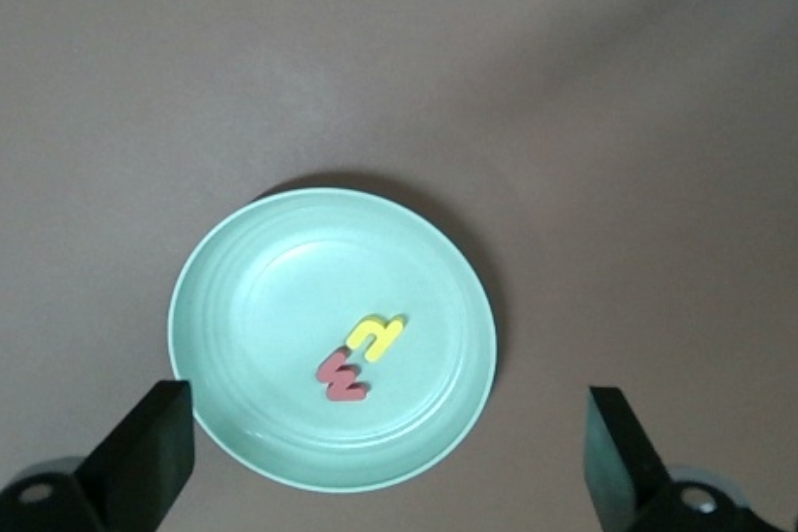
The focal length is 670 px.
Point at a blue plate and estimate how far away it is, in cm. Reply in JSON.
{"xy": [308, 264], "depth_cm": 41.3}
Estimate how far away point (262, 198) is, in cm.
38.4
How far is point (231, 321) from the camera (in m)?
0.42
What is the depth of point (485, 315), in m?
0.39
